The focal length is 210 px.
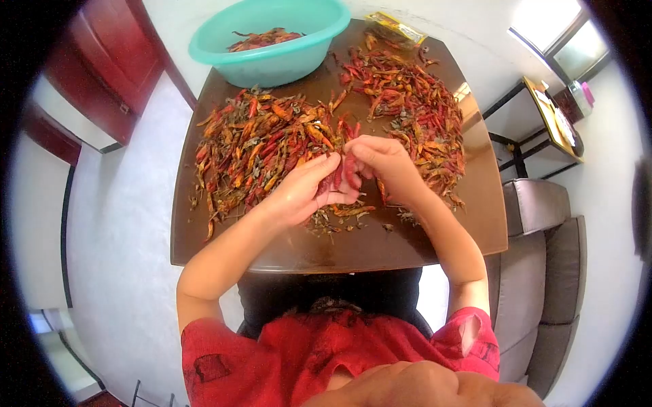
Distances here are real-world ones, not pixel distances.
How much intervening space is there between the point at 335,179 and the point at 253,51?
273mm

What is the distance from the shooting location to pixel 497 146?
1339mm

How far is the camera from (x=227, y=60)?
0.277 meters

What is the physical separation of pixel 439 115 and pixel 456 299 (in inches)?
15.89

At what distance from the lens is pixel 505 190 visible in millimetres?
693

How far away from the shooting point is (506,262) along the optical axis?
0.688 meters

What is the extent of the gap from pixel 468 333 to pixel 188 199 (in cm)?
52.8

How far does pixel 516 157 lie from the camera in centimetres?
125.3

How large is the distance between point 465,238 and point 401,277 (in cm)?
24.3

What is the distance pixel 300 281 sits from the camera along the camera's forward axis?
0.482m

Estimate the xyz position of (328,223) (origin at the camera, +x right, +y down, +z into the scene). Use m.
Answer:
(-0.004, 0.027, 0.352)

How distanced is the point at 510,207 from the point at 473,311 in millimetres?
721

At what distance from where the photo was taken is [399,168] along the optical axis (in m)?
0.276

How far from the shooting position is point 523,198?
61.2 centimetres

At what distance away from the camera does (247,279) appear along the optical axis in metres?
0.470

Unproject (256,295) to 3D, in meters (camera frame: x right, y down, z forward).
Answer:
(-0.188, 0.223, 0.473)

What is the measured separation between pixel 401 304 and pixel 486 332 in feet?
0.997

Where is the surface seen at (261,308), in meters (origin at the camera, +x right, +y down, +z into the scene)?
(-0.178, 0.260, 0.474)
